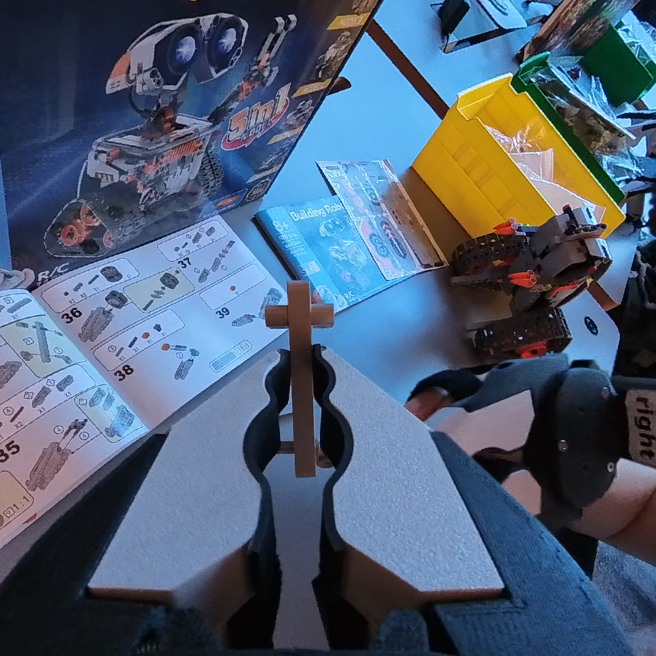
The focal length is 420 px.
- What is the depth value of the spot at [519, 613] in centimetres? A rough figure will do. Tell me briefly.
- Depth: 6 cm.
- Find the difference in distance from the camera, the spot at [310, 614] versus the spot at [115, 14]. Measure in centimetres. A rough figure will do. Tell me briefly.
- About 9 cm.
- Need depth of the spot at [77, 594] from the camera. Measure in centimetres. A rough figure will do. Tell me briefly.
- About 6 cm.
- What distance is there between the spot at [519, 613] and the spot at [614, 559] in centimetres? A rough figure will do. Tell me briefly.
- roughly 184 cm
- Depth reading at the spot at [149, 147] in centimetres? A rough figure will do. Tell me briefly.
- 26 cm or so.
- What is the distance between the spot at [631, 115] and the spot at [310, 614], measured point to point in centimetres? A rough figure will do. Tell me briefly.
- 169 cm
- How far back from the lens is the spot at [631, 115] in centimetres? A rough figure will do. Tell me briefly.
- Roughly 144 cm.
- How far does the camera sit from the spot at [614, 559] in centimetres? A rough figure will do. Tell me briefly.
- Approximately 141 cm.
